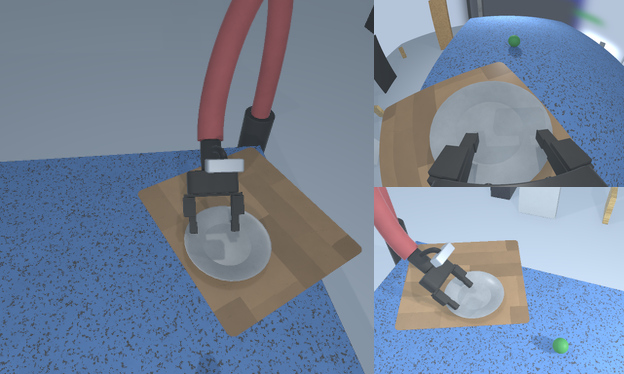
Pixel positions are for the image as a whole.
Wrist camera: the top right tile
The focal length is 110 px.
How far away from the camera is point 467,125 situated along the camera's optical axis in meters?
0.154

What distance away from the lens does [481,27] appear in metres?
0.524

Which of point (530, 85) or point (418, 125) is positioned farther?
point (530, 85)

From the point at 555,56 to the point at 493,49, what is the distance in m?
0.200

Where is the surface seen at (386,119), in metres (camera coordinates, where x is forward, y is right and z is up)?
(0.154, -0.266, -0.062)

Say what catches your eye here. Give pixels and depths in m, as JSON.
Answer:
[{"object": "plate", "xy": [498, 129], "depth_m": 0.150}, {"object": "ball", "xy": [514, 41], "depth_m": 0.305}]

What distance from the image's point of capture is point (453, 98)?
0.575 feet

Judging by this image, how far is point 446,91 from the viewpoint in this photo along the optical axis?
0.208 meters

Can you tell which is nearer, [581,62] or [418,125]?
[418,125]

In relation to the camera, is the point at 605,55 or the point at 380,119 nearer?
the point at 605,55

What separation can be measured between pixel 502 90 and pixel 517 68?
0.091 meters

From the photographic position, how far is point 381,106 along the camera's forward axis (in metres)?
1.028

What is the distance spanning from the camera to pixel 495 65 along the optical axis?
261 millimetres

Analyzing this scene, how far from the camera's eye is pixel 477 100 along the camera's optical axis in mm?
182

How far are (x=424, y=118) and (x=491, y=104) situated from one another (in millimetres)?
129

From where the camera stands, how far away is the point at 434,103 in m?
0.187

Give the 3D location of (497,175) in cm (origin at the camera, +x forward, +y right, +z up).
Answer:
(10.2, -0.2, -9.6)

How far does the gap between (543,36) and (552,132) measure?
0.441m
